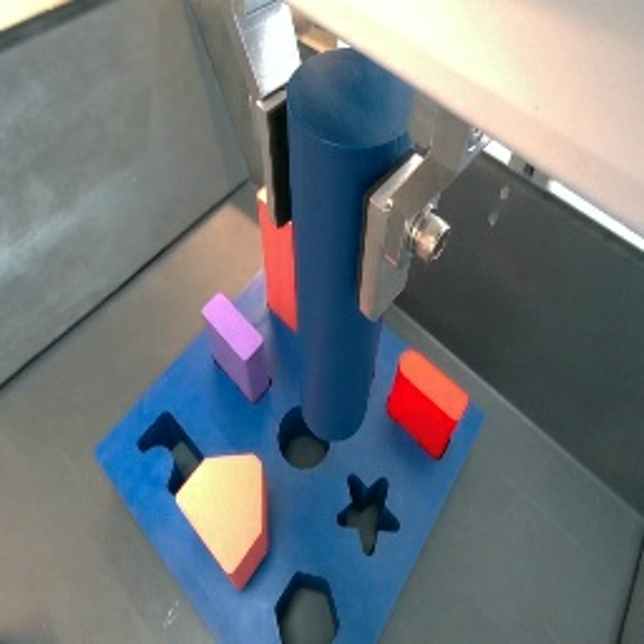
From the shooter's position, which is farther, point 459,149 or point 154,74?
point 154,74

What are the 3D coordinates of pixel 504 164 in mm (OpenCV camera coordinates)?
(157, -97, 322)

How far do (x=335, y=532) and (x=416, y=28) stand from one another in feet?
0.873

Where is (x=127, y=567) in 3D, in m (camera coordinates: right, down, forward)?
(-0.153, 0.150, 0.317)

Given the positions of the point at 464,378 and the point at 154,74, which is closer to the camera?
the point at 464,378

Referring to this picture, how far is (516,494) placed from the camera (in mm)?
350

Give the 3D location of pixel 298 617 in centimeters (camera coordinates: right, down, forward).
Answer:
(-1.3, 17.1, 30.0)

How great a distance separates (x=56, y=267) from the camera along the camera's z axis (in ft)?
1.341

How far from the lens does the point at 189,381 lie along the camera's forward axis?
13.35 inches

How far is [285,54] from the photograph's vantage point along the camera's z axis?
0.127m

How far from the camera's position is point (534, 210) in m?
0.313

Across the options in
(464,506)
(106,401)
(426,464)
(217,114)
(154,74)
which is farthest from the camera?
(217,114)

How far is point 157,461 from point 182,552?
58 millimetres

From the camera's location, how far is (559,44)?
0.055m

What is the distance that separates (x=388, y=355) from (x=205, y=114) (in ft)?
1.099

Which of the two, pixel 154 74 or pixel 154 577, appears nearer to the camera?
pixel 154 577

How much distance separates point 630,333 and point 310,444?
0.263 meters

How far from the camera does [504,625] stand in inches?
11.98

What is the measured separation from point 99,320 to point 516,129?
44.9 centimetres

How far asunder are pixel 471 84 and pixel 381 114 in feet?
0.173

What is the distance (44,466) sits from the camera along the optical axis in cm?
35.3

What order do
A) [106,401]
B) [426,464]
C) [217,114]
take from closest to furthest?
[426,464] → [106,401] → [217,114]

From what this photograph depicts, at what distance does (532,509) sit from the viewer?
34.4cm
